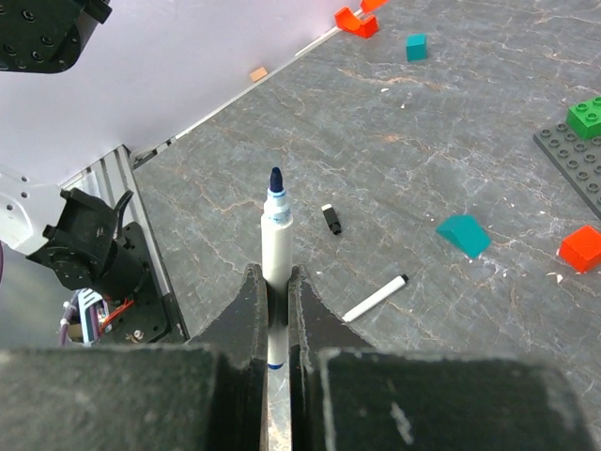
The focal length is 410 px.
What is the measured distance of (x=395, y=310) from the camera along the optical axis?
0.390 meters

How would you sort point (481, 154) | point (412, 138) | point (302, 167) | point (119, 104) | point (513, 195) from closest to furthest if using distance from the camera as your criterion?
point (513, 195), point (481, 154), point (412, 138), point (302, 167), point (119, 104)

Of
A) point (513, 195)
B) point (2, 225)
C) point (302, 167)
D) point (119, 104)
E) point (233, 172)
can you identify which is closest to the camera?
point (2, 225)

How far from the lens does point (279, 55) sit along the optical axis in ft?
2.462

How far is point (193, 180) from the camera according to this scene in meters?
0.597

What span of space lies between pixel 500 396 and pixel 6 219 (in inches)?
17.34

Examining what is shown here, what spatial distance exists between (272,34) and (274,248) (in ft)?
2.285

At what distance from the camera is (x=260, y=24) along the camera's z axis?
69.7 centimetres

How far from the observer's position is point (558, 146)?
419mm

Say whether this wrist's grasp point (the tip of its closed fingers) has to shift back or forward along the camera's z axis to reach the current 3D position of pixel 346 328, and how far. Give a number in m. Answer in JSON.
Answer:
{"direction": "back", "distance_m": 0.059}

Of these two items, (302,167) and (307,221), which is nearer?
(307,221)

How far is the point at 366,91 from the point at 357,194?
184 millimetres

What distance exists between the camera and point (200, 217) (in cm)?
54.9

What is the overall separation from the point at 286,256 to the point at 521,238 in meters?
0.344

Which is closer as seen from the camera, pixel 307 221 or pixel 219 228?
pixel 307 221

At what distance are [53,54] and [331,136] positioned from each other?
0.381 meters

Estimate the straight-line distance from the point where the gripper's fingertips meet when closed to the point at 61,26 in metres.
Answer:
0.176

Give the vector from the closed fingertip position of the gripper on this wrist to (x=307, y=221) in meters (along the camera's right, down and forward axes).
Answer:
(0.015, -0.022, 0.335)

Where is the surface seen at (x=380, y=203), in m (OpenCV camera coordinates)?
(0.091, -0.025, 0.464)

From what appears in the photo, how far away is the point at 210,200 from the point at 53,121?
31.9cm

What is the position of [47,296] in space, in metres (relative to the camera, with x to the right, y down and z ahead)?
(-0.364, 0.102, 0.566)

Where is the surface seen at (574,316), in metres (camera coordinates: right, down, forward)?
(0.224, 0.074, 0.339)

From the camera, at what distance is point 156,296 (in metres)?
0.485

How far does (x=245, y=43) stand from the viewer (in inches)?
27.88

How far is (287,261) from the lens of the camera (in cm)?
12.1

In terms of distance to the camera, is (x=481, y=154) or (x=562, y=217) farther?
(x=481, y=154)

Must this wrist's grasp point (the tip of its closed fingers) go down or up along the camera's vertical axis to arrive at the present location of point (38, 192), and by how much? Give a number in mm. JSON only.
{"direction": "up", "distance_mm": 50}
